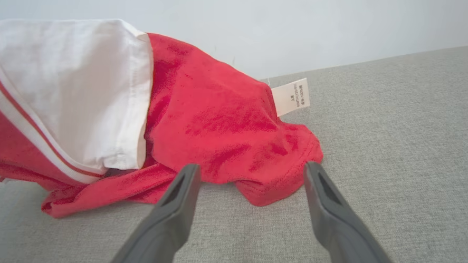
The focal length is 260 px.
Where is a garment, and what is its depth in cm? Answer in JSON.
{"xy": [67, 100], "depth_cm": 19.6}
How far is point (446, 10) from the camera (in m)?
0.492
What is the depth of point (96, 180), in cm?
22.7
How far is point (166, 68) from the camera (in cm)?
22.1
